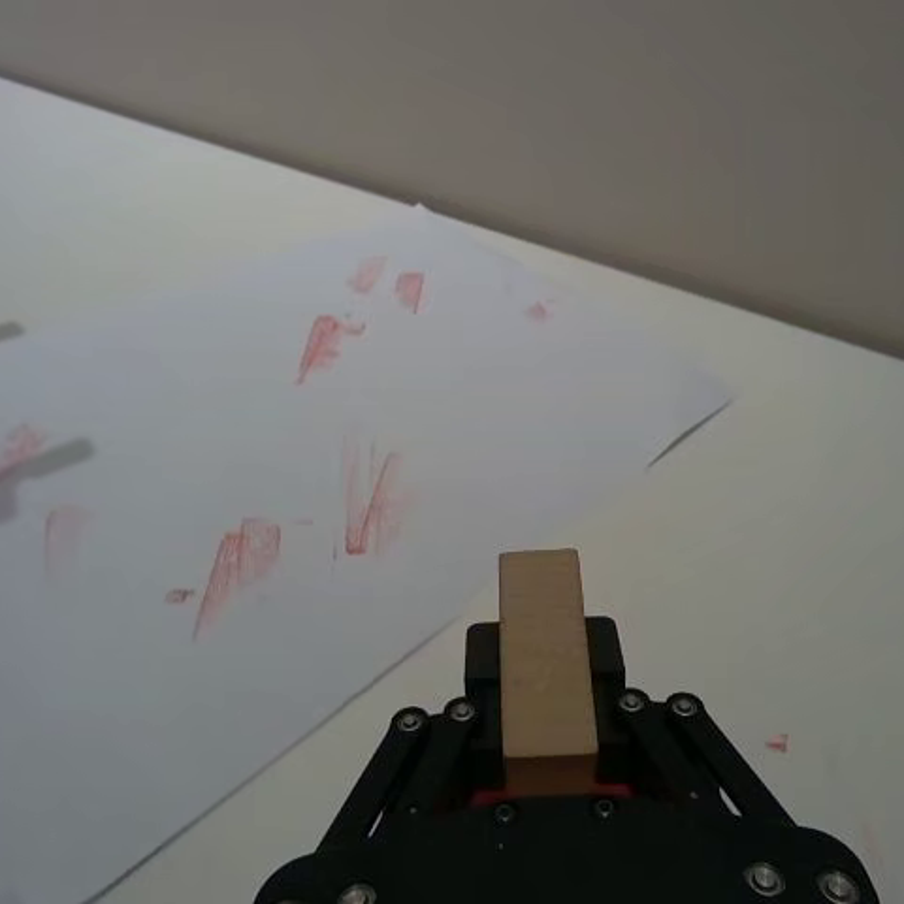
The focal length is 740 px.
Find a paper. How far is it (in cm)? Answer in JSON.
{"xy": [562, 405], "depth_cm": 30.5}
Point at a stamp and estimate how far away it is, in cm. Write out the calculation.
Location: (543, 646)
Edge pixels: (499, 674), (591, 670)
Apparent size = √((591 - 499)² + (674 - 670)²) = 92 px
True size ≈ 1.8 cm
Depth = focal length × true size / apparent size = 740 × 1.8 / 92 = 14.5 cm
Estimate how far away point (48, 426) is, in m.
0.268
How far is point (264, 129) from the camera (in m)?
0.425
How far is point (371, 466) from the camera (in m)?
0.271
